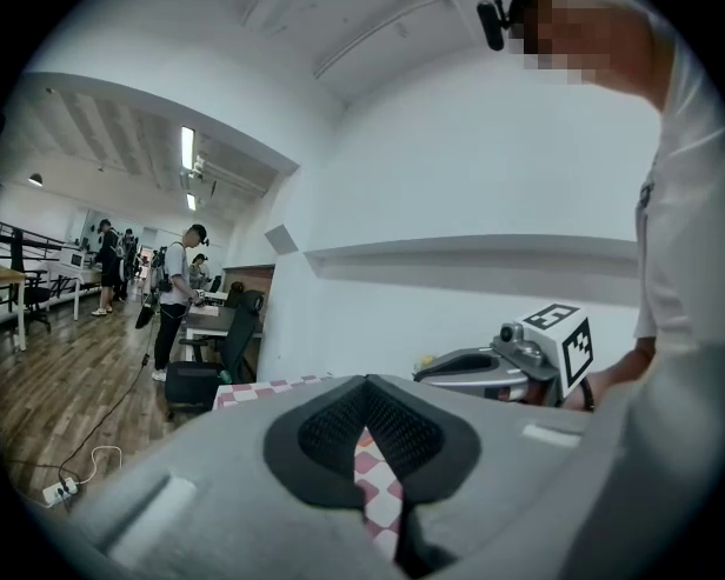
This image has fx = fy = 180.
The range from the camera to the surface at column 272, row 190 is 2621 mm.
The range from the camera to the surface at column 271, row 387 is 708 mm.
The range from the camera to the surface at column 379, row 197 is 790 mm.
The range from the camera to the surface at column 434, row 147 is 633 mm.
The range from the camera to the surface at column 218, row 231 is 4766 mm.
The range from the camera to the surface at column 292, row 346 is 1141 mm.
